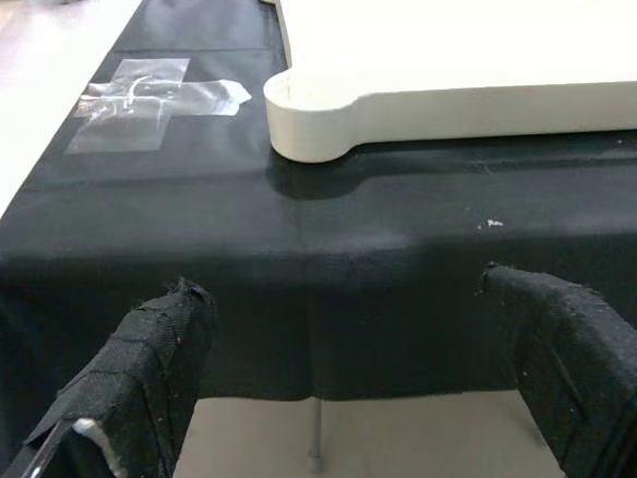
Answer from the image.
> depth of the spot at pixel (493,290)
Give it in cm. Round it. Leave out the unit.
10
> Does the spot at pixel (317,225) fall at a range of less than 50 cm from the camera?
yes
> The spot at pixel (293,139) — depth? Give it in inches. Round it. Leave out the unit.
10
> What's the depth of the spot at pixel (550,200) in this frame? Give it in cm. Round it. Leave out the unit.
23
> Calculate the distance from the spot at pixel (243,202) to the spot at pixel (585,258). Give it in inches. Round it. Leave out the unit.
7
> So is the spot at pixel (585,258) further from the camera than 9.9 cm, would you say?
yes
